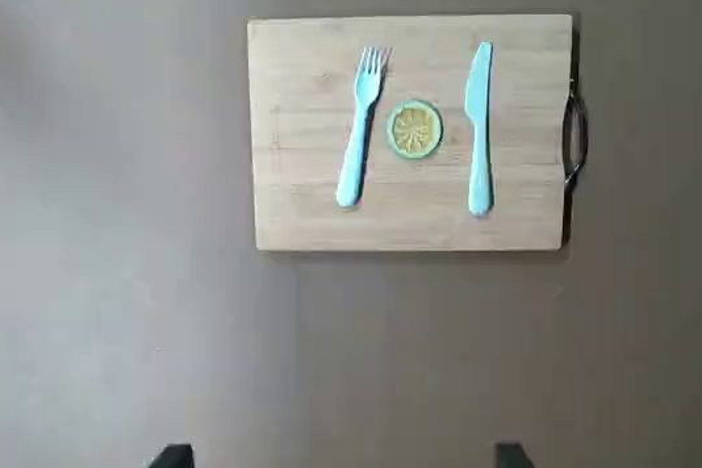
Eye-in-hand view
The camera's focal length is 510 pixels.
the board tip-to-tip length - 0.356 m
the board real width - 0.240 m
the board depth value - 0.551 m
